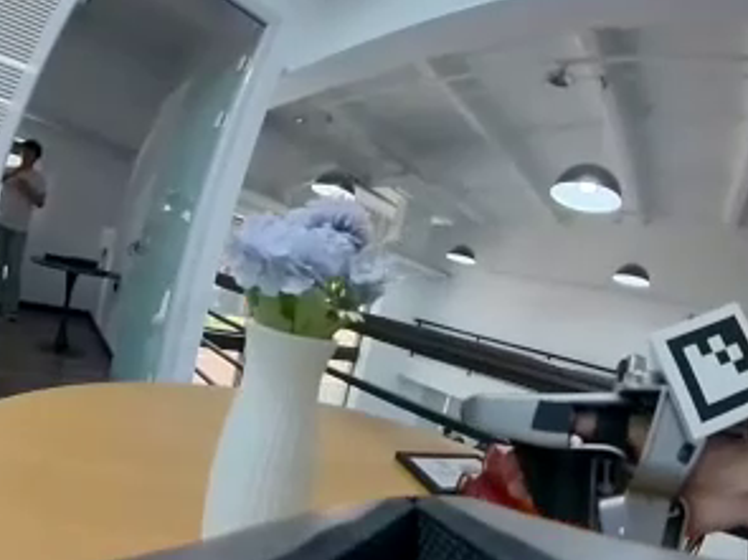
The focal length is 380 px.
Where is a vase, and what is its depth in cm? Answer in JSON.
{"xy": [262, 477], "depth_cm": 26.7}
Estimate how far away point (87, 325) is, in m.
3.11
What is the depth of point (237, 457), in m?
0.27
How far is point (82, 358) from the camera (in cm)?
235.0
